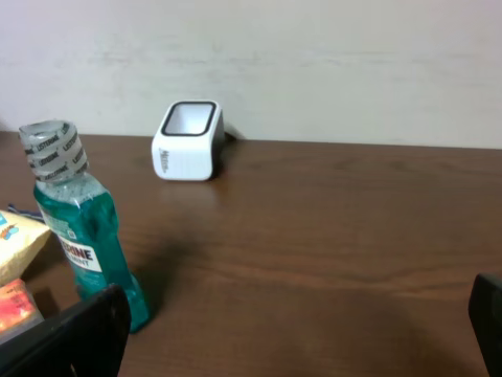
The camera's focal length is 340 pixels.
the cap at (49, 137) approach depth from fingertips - 13.4cm
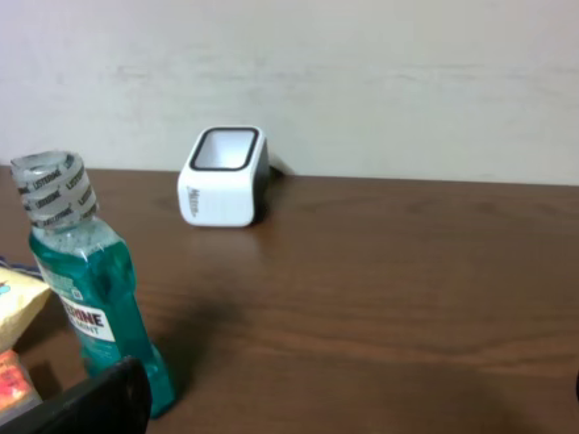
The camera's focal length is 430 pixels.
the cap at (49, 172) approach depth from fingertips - 13.4cm
